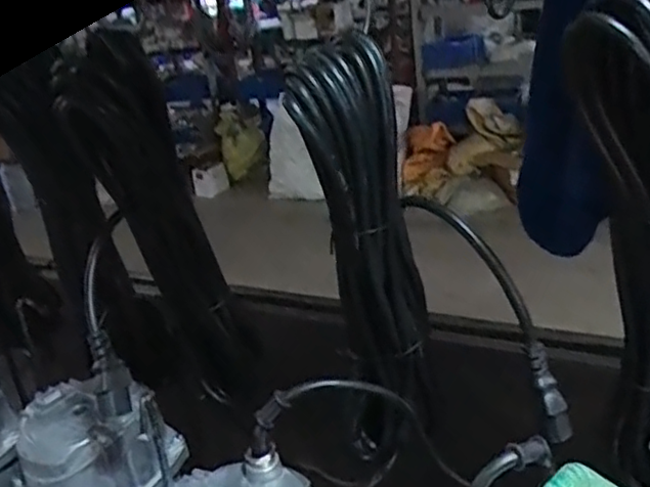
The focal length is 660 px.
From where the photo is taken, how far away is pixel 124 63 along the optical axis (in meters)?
0.532

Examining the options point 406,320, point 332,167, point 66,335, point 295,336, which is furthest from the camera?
point 295,336

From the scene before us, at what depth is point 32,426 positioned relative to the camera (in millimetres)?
579

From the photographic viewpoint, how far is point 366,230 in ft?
1.448

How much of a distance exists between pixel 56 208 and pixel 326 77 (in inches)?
16.56

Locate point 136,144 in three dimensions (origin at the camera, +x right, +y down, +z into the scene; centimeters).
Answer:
(-15.8, -8.3, 55.7)

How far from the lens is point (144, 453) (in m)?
0.565

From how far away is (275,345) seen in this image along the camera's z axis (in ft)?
4.137

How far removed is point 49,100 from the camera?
0.498 metres

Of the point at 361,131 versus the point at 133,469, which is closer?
the point at 361,131

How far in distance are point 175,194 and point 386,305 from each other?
213 millimetres

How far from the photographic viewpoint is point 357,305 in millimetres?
487

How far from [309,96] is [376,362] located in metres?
0.229

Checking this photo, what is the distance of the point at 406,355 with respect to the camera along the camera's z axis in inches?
20.03

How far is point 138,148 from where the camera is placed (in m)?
0.552

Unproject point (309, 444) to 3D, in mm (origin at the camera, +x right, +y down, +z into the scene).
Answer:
(-16, 209, 692)

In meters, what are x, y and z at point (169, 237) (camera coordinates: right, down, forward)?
(-0.138, -0.005, 0.588)

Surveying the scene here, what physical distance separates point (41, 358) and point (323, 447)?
423mm

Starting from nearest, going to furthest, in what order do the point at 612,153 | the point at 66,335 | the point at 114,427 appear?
the point at 612,153 < the point at 114,427 < the point at 66,335

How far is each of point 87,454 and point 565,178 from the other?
423 millimetres

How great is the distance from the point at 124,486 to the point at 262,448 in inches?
6.40

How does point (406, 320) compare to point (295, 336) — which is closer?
point (406, 320)

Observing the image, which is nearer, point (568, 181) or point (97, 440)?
point (568, 181)
